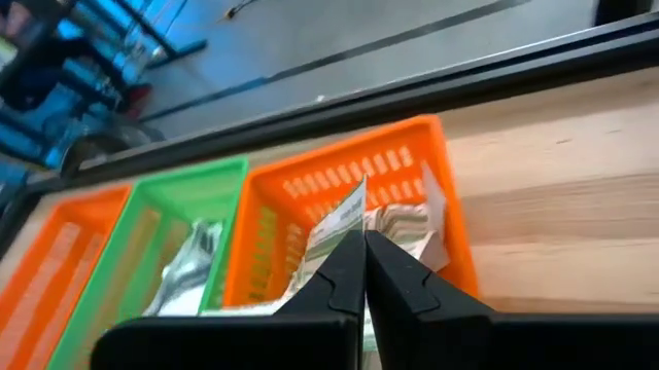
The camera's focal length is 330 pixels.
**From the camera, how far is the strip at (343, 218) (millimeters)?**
approx. 128 millimeters

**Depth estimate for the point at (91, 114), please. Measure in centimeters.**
approx. 240.3 centimeters

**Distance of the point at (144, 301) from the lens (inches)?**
approx. 9.3 inches

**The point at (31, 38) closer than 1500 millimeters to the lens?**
no

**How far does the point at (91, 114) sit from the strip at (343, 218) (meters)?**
approx. 2.936 meters

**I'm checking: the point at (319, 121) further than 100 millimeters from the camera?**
yes

